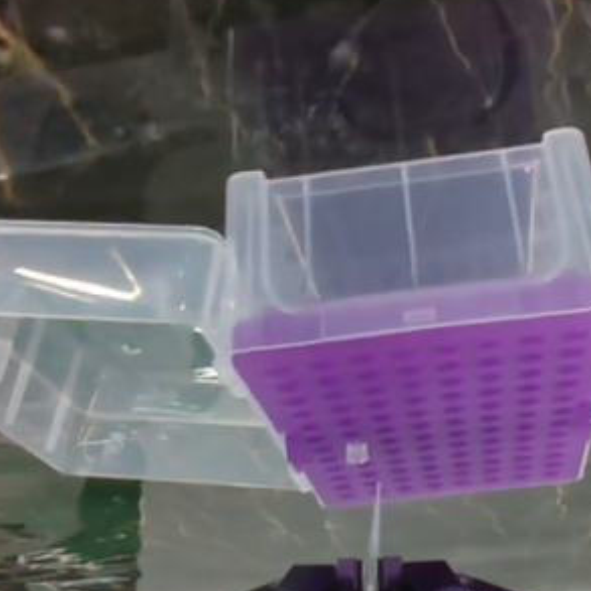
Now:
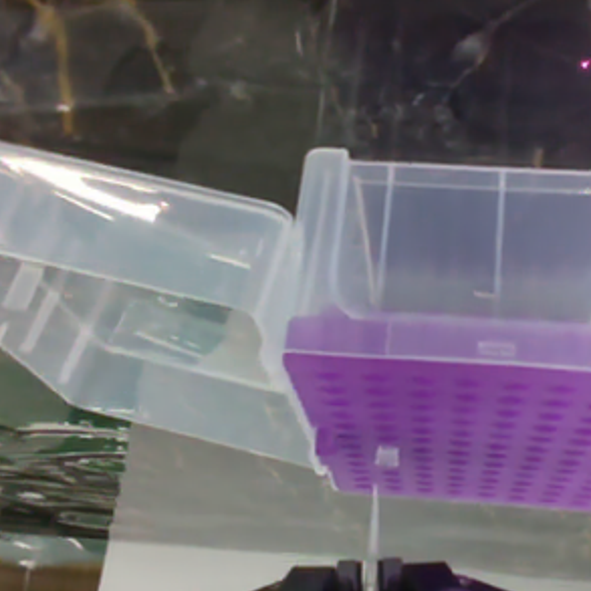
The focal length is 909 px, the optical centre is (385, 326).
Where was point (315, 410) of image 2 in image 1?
[277, 413]
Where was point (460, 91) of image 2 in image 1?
[346, 97]
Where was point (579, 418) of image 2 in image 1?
[516, 373]
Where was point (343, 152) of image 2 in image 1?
[259, 173]
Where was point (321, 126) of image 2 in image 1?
[236, 152]
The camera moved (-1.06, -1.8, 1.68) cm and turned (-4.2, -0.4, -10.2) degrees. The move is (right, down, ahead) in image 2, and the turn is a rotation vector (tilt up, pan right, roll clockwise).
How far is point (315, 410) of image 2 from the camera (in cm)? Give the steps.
Same point in image 1: (277, 413)
Lens distortion: small
With the camera's turn undone = (277, 413) rotated by (4.2, 0.4, 10.2) degrees = (276, 327)
Shift in y = 327 - 410 = -83 px
Pixels from centre = 327 - 326 = 1 px
Depth = (focal length × move down - pixels from centre × move ahead) / shift = (909 × (-1.8) - 1 × 1.68) / (-83) = (-1636.2 - 1.68) / (-83) = -1637.88 / (-83) = 19.7 cm
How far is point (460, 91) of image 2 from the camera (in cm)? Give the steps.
Same point in image 1: (346, 97)
Lens distortion: small
With the camera's turn undone = (346, 97) rotated by (4.2, 0.4, 10.2) degrees = (400, 22)
Shift in y = 22 - 91 = -69 px
Pixels from centre = 22 - 326 = -304 px
Depth = (focal length × move down - pixels from centre × move ahead) / shift = (909 × (-1.8) - (-304) × 1.68) / (-69) = (-1636.2 - (-510.72)) / (-69) = -1125.48 / (-69) = 16.3 cm
